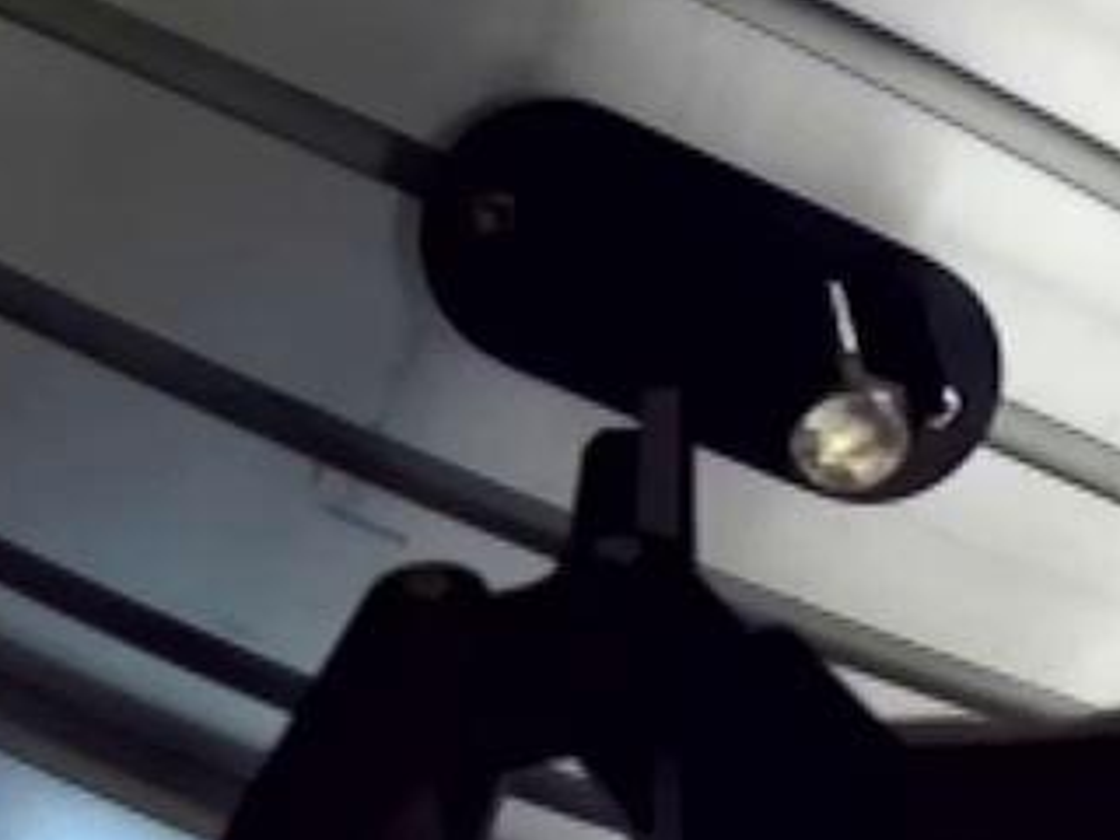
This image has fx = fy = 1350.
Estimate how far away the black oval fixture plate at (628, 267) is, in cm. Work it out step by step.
Physical size: about 10.4 cm
Edge pixels: (432, 182), (986, 428)
Size in the image = sqrt((986 - 432)^2 + (428 - 182)^2) = 606 px
Distance from the camera = focal length * physical size / size in the image = 1350 * 10.4 / 606 = 23.2 cm
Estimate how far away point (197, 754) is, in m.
0.238
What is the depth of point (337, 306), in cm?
22.5
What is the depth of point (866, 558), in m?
0.244
